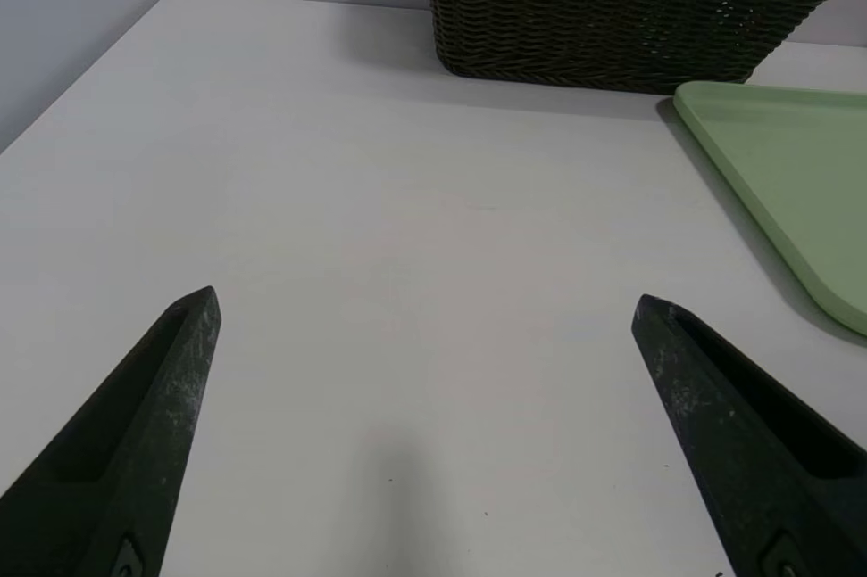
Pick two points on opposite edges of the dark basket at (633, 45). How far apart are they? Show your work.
Real size ≈ 24.0 cm
Edge pixels: (436, 46), (776, 46)
Size in the image = 776 - 436 = 340 px
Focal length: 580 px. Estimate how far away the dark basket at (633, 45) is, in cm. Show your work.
Distance = focal length × real size / size in the image = 580 × 24.0 / 340 = 40.9 cm
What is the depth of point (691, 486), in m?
0.200
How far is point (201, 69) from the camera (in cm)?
42.8
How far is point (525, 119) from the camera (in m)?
0.400
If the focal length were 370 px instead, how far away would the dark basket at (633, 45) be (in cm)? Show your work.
Distance = focal length × real size / size in the image = 370 × 24.0 / 340 = 26.1 cm
